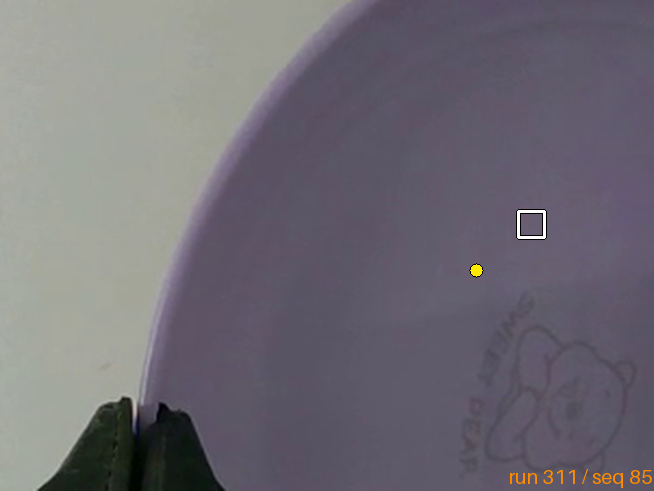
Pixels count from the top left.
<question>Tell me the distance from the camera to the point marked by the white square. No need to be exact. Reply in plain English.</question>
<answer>The camera is 17cm from the point marked by the white square.</answer>
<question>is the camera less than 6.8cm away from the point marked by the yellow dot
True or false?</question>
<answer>false</answer>
